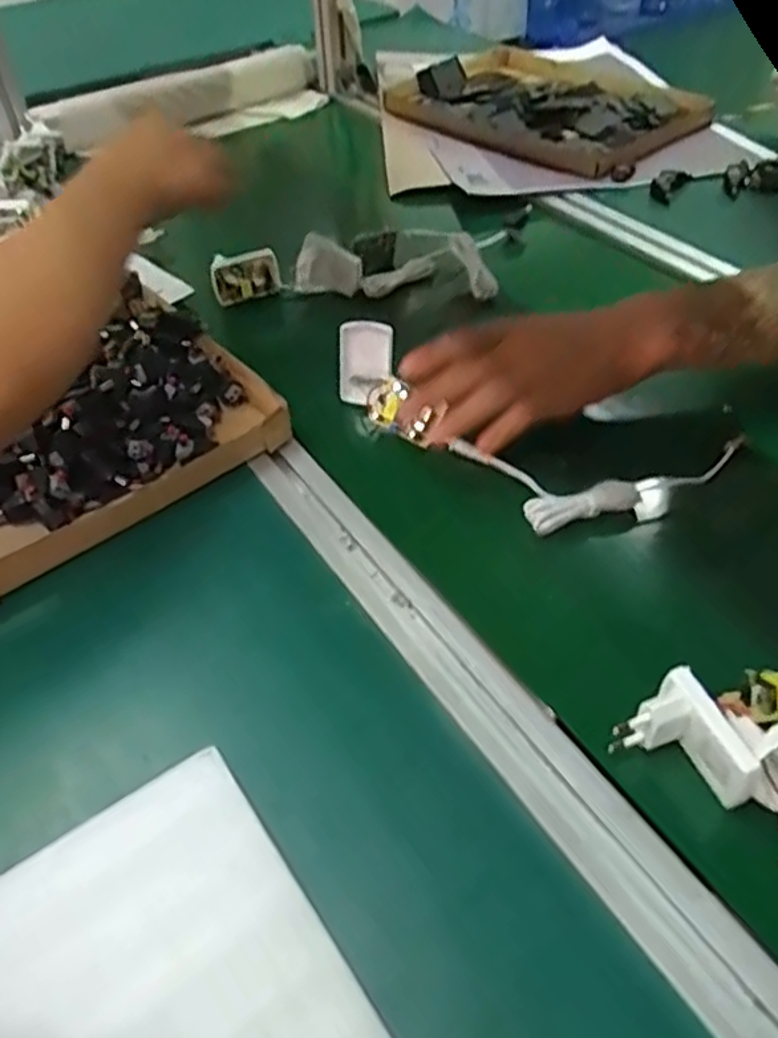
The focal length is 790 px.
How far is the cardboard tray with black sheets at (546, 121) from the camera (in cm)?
103.2
